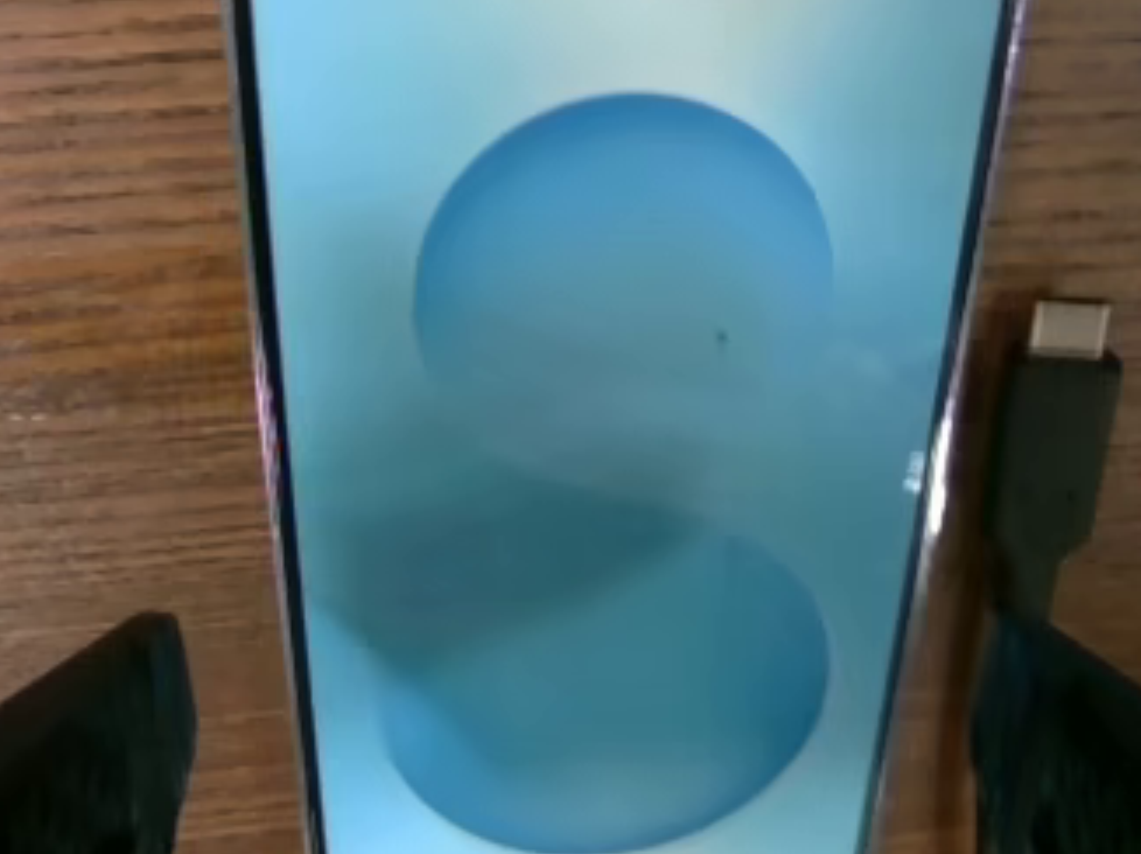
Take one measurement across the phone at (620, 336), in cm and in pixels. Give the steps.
Actual size: about 6.7 cm
Endpoints: (257, 336), (960, 336)
Apparent size = 960 - 257 = 703 px
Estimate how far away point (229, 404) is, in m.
0.120
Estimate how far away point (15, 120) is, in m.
0.107
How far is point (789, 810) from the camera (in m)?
0.129
